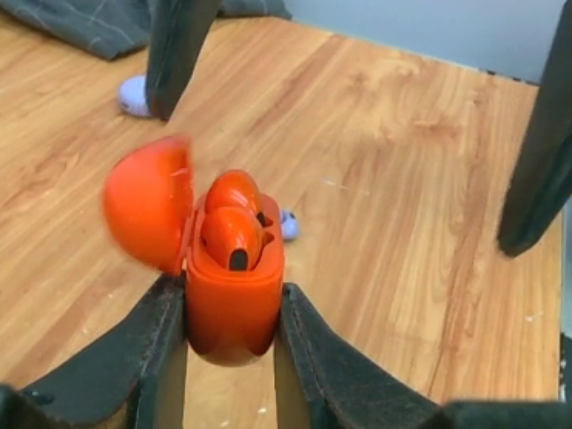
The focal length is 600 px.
- Order the surface at (494, 276) and the surface at (16, 20) by distance to the camera: which is closest?
(A) the surface at (16, 20)
(B) the surface at (494, 276)
- B
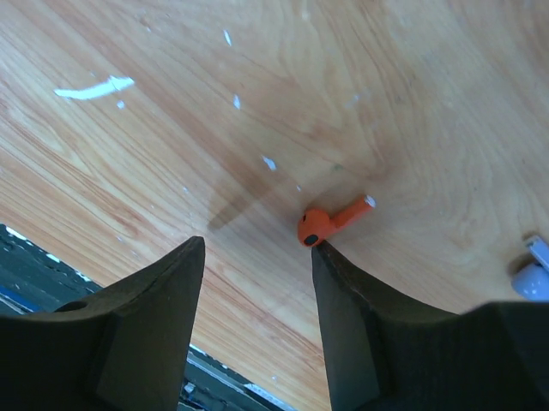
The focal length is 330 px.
- Order the surface at (526, 382) and the surface at (197, 396) by distance to the camera: which is closest?
(A) the surface at (197, 396)
(B) the surface at (526, 382)
- B
